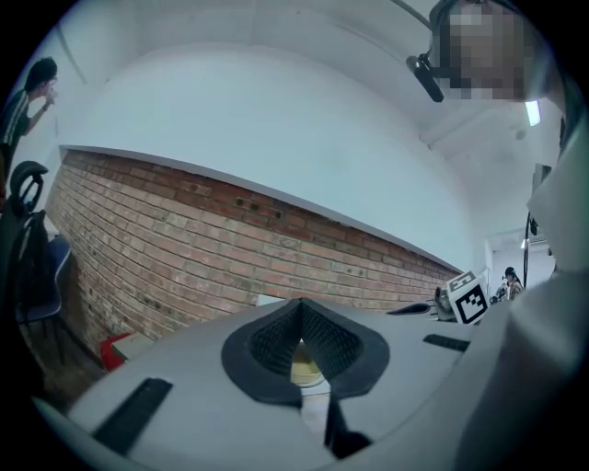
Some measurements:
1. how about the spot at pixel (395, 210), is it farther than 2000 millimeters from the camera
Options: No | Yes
No
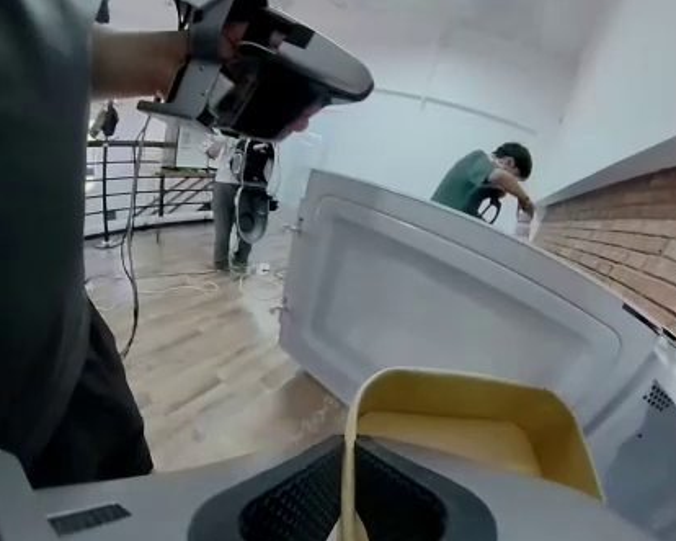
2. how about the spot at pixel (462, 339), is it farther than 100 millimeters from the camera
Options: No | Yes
Yes
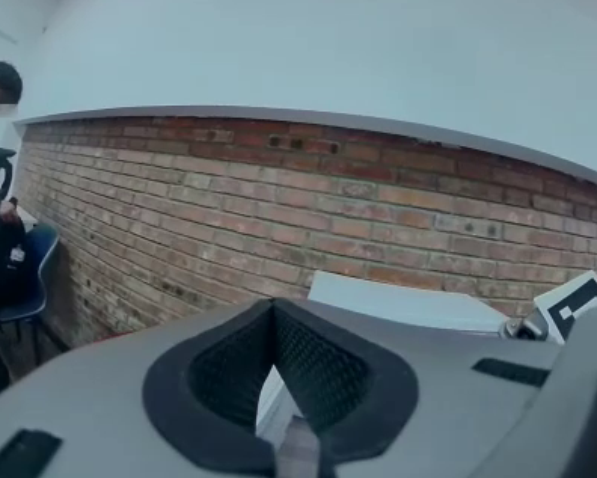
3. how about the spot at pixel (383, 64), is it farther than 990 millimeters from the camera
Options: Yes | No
No
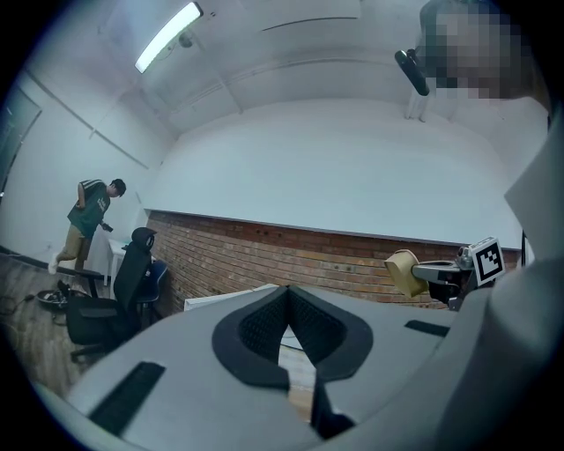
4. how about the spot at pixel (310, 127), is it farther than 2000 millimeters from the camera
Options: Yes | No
No
